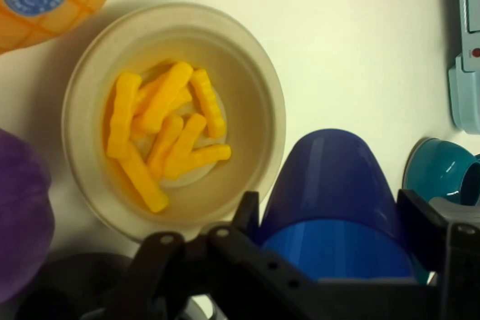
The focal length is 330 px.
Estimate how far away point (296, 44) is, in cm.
30.6
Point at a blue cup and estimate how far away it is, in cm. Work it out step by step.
Position in the image: (443, 173)
Endpoints: (447, 199), (457, 145)
Apparent size = sqrt((457 - 447)**2 + (199 - 145)**2) = 55 px
True size ~ 7.5 cm
Distance from the camera = focal length * true size / apparent size = 330 * 7.5 / 55 = 45.0 cm
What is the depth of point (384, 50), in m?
0.397
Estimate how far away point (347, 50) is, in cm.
35.4
